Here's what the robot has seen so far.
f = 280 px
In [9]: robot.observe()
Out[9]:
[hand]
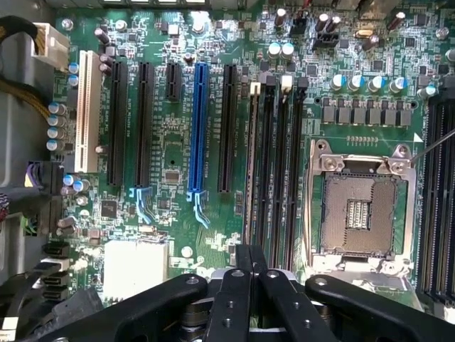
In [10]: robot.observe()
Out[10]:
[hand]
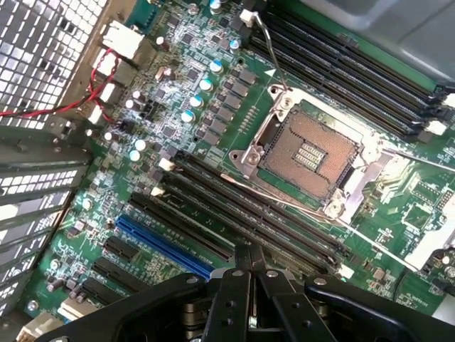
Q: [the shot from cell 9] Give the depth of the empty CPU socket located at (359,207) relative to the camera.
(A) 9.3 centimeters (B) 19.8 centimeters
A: (B)
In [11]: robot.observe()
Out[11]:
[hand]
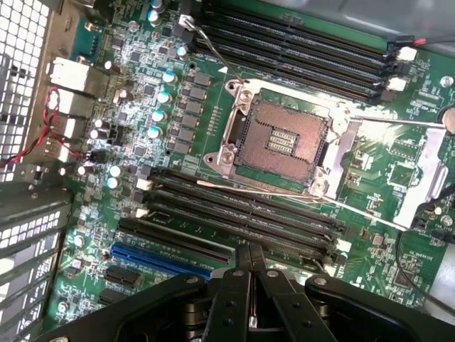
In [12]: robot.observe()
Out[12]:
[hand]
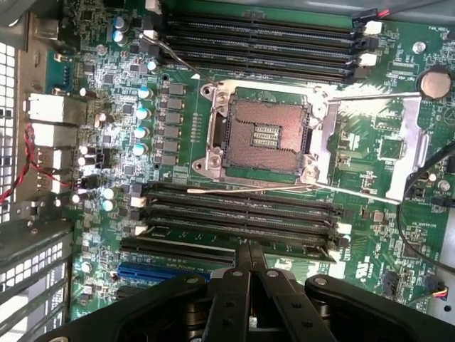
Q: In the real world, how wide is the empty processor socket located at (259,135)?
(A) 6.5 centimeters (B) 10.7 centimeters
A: (A)
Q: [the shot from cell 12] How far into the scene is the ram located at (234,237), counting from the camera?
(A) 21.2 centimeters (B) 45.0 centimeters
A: (A)
